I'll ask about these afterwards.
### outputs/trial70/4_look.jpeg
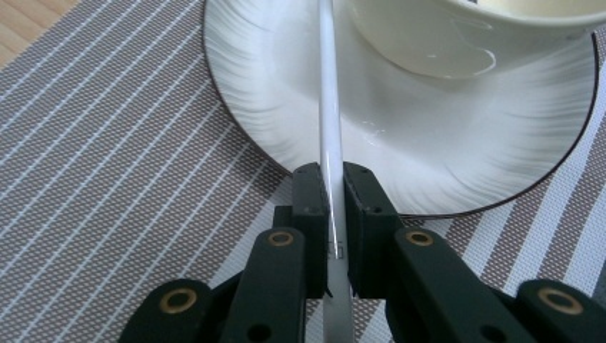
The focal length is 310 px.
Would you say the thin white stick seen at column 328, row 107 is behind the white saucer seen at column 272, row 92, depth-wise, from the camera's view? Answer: no
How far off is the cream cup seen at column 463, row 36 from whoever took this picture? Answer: around 10.3 cm
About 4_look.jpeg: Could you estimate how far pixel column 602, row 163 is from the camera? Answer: around 16.2 cm
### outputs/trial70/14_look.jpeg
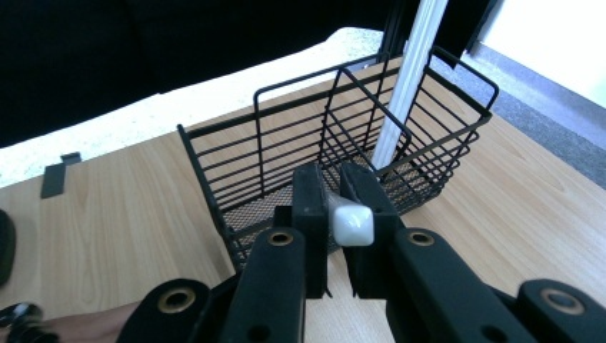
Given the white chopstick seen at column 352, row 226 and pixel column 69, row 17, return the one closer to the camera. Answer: the white chopstick seen at column 352, row 226
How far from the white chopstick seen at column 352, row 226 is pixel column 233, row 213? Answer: around 24.9 cm
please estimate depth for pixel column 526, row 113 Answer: around 138.5 cm
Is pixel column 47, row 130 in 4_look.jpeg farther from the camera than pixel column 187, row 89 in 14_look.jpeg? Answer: no
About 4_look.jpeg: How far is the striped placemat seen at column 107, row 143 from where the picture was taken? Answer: around 15.1 cm
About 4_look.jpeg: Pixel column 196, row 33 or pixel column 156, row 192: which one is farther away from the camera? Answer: pixel column 196, row 33
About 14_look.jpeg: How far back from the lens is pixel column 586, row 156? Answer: around 122.3 cm
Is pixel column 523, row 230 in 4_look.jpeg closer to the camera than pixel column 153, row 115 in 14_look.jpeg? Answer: yes
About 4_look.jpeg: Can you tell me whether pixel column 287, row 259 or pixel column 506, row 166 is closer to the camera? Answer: pixel column 287, row 259
